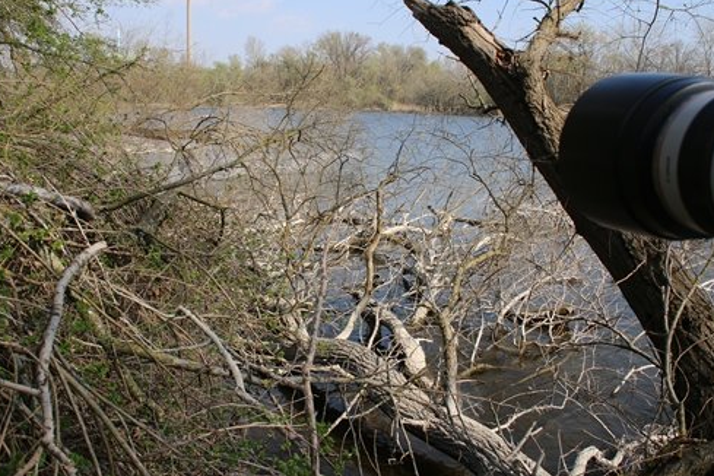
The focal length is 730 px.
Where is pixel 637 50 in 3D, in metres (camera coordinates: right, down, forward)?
(1.84, -1.23, 4.76)

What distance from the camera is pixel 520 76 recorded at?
3.99 m

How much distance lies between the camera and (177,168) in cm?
558

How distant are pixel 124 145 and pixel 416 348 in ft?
10.5

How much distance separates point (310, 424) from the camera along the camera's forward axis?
3.02m

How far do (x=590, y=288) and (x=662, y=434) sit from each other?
3853mm

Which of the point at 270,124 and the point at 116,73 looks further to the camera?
the point at 270,124

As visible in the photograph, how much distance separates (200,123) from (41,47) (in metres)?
1.25

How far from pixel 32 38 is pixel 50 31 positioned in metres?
0.17

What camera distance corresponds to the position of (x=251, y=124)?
231 inches

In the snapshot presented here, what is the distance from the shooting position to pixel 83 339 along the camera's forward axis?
3.09m

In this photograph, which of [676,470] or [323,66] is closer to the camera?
[676,470]

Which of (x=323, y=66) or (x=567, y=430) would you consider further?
(x=567, y=430)

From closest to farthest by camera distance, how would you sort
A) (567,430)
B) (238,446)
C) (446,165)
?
1. (238,446)
2. (567,430)
3. (446,165)

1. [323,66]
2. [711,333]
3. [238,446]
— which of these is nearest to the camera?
[238,446]

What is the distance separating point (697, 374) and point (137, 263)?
2.98 metres

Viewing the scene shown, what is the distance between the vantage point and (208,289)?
12.7ft

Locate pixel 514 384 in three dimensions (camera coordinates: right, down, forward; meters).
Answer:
(1.52, 1.41, 7.03)

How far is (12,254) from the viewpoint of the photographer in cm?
285

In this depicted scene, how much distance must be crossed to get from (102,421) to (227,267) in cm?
166

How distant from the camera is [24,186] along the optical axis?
2883 mm

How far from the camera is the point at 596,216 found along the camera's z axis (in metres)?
1.16

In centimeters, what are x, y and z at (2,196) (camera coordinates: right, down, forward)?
(-144, -17, 292)
